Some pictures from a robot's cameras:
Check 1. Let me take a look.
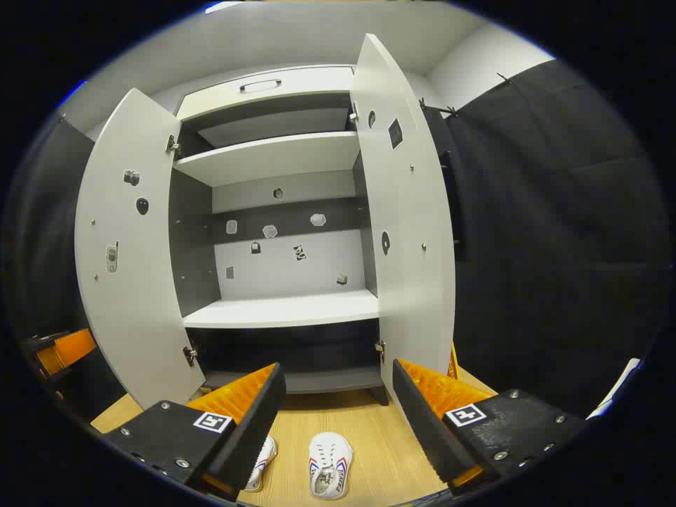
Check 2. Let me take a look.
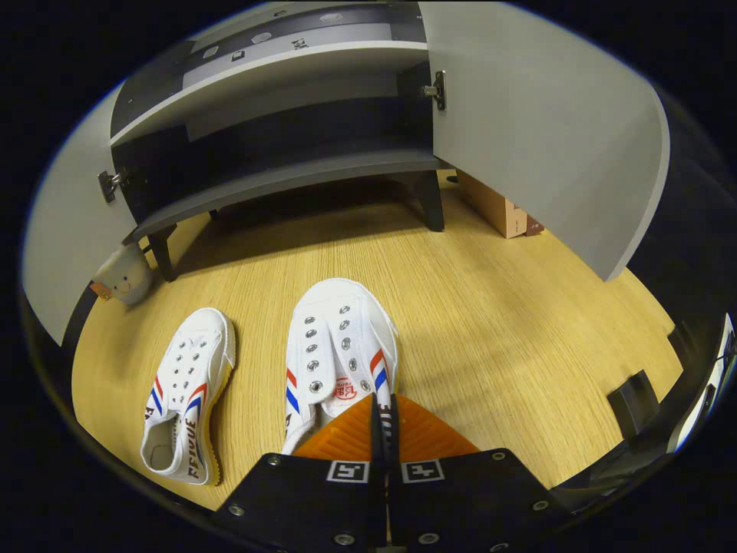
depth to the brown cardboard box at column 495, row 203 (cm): 32.7
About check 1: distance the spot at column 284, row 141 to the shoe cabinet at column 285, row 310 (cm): 45.3
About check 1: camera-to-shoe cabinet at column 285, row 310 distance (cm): 51.4
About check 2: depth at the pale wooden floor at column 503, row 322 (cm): 23.0
